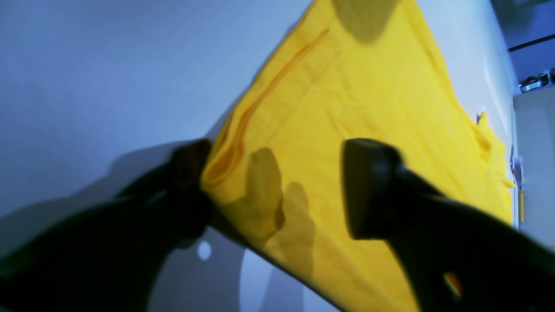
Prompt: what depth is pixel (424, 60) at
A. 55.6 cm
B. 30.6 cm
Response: B.

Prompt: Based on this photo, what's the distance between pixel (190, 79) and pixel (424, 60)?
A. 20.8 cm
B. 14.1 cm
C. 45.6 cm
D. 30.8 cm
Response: D.

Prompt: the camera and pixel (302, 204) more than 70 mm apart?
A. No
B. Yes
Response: B.

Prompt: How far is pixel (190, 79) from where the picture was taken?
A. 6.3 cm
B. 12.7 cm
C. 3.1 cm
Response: B.

